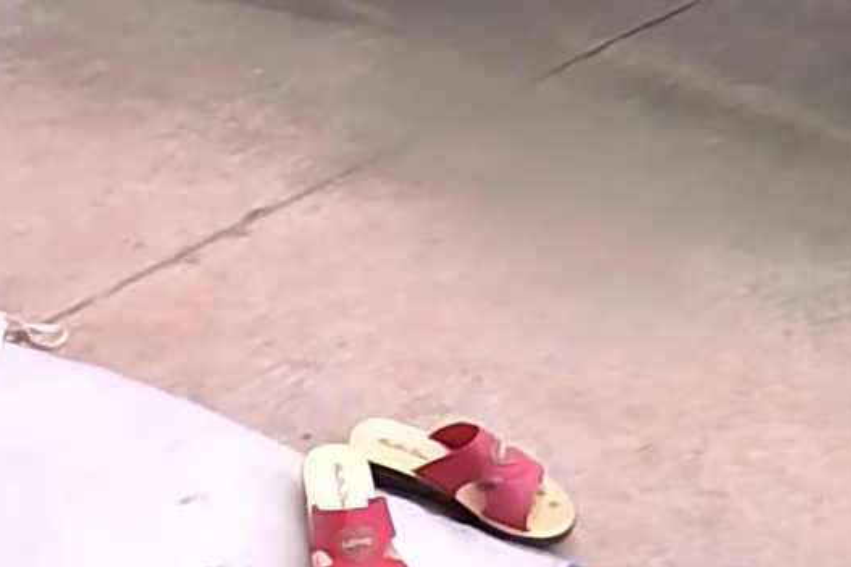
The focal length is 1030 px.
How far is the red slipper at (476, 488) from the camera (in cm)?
100.9
